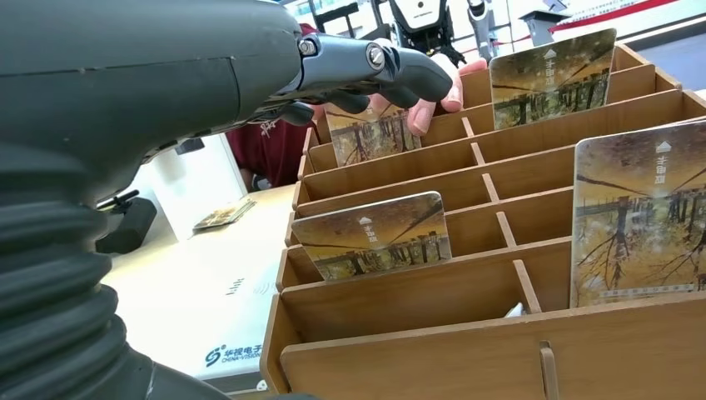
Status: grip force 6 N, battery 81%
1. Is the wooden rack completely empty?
No, it isn't.
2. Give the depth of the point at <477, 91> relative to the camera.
19.8 cm
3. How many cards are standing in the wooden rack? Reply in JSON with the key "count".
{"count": 4}
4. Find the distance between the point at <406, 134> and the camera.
18.1 cm
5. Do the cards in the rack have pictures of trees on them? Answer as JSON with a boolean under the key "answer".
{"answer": true}
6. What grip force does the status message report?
6 N
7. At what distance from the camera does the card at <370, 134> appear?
18.3 cm
